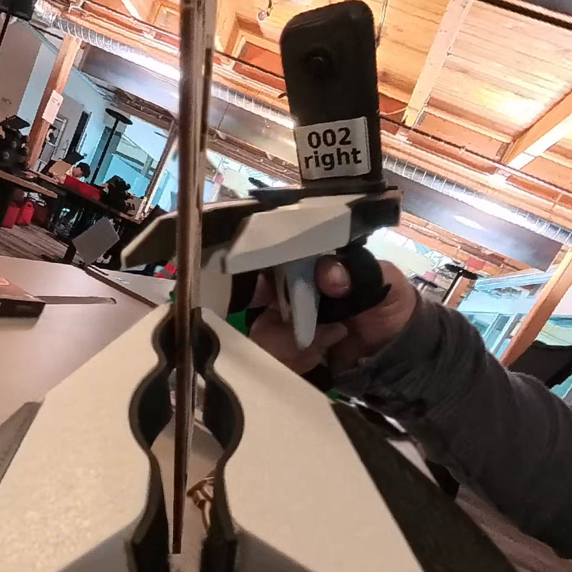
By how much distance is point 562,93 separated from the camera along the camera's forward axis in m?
5.405

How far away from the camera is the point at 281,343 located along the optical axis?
247mm

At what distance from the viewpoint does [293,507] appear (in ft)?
0.234

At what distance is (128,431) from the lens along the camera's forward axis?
8.0cm

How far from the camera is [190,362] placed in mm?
126

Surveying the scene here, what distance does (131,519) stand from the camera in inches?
2.50
